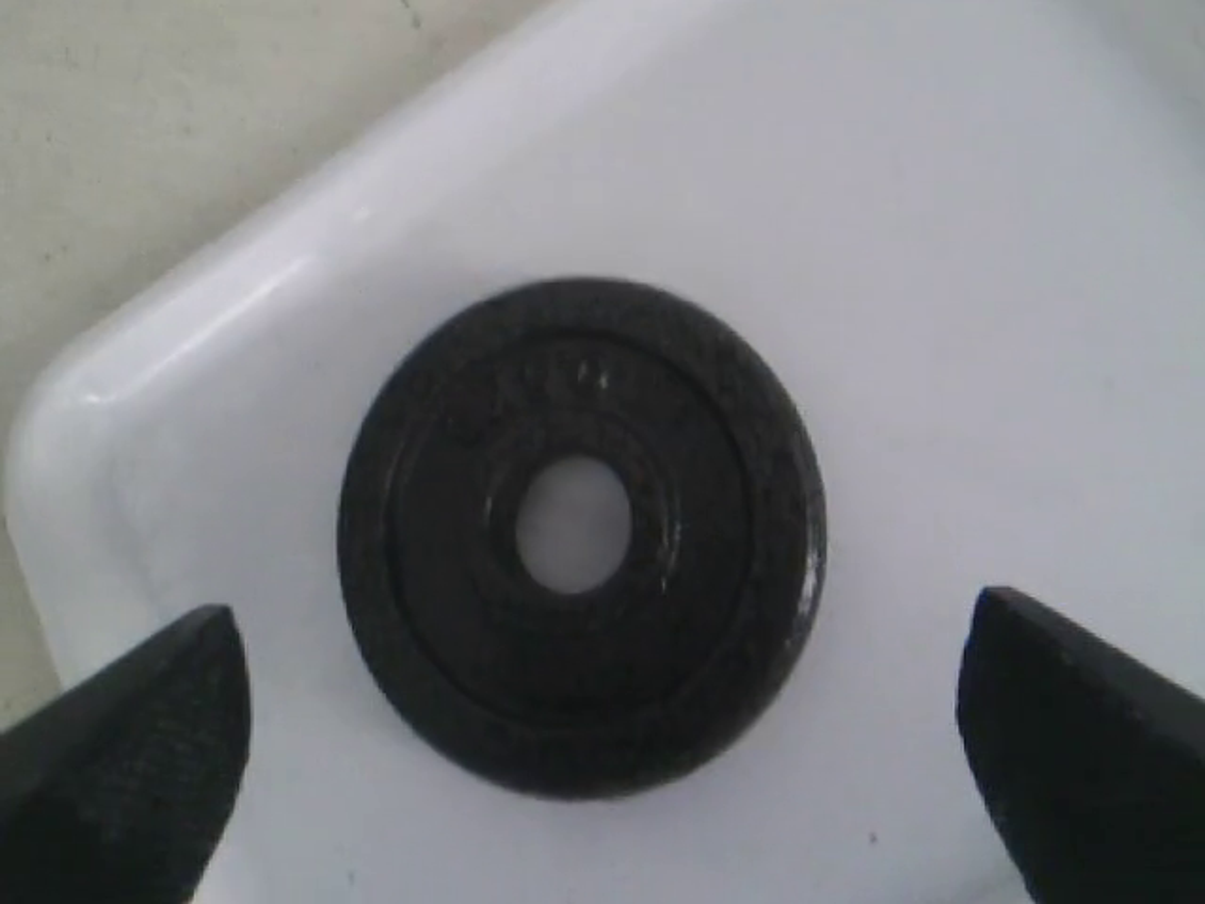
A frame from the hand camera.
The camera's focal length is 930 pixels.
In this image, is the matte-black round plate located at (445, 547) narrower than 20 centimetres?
Yes
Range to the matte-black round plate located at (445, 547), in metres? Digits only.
0.172
